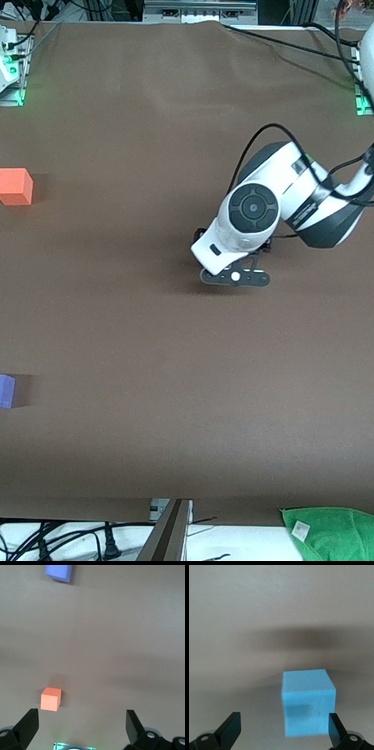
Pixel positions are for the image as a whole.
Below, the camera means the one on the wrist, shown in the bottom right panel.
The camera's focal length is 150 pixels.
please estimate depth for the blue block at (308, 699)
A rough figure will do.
6 in
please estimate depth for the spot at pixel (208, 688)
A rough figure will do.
8 in
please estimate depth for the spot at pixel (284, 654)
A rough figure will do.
8 in
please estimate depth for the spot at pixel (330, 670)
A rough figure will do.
8 in
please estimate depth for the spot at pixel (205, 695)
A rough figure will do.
9 in
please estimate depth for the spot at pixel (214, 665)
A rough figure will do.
8 in
